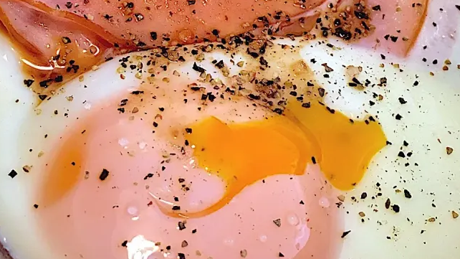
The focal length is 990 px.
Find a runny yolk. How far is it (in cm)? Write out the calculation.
Position in the image: (286, 147)
Edges: (194, 153), (385, 140)
Span in pixels = sqrt((385 - 194)**2 + (153 - 140)**2) = 191 px
Real span ~ 3.2 cm
Distance from the camera = focal length * real span / span in pixels = 990 * 3.2 / 191 = 16.6 cm
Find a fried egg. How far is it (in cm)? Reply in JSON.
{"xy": [265, 179], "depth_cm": 16.4}
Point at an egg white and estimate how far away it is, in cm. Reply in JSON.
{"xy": [385, 240], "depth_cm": 16.7}
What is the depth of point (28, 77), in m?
0.175
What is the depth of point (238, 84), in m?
0.175
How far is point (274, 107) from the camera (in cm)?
17.3
